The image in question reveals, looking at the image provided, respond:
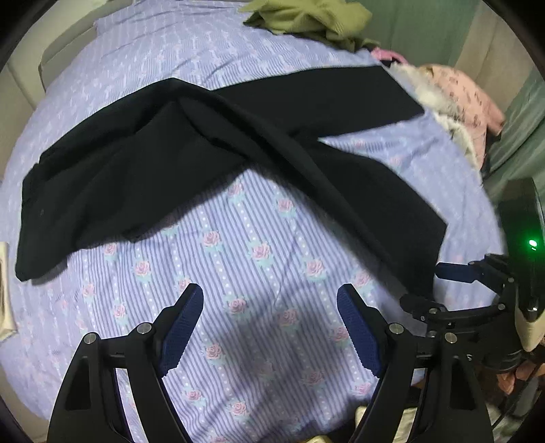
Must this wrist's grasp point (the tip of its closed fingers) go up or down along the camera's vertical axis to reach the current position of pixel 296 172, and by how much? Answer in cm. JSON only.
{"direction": "up", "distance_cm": 10.0}

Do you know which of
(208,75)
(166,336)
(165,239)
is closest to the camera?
(166,336)

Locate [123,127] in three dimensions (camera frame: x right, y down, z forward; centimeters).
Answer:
(-24.1, -17.1, 25.0)

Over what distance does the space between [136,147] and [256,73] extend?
0.913 feet

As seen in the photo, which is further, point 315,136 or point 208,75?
point 208,75

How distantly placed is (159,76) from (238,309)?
1.734ft

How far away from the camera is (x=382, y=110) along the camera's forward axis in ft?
1.054

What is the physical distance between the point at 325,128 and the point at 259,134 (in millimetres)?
123

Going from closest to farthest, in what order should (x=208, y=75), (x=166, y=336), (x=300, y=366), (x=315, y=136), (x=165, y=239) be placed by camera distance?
(x=166, y=336), (x=300, y=366), (x=165, y=239), (x=315, y=136), (x=208, y=75)

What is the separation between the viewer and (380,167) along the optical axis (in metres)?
0.271

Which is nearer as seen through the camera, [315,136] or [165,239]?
[165,239]

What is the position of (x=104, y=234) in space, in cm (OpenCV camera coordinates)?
(-21.7, 0.4, 21.2)

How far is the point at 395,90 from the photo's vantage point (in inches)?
13.87

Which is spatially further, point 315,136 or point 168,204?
point 315,136

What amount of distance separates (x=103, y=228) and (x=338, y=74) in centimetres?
53.0

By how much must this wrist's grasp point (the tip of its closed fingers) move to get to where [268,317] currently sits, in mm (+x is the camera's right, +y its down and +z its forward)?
(-1, 56, 77)

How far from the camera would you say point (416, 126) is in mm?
326

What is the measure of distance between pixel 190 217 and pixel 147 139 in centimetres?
16.5

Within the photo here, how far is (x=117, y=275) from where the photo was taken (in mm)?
209

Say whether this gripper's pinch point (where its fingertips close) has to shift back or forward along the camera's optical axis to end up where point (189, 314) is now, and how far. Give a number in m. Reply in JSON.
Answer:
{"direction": "back", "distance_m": 0.039}

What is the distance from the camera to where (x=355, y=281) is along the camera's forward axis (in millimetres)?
220

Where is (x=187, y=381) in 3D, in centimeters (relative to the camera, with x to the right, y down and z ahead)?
(-9.3, 16.9, 17.8)

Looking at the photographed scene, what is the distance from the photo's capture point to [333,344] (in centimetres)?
20.1

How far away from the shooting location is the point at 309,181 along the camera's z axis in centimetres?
21.6

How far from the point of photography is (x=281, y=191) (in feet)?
0.829

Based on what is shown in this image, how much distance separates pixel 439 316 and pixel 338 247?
14.2 cm

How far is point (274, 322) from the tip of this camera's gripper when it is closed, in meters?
0.098
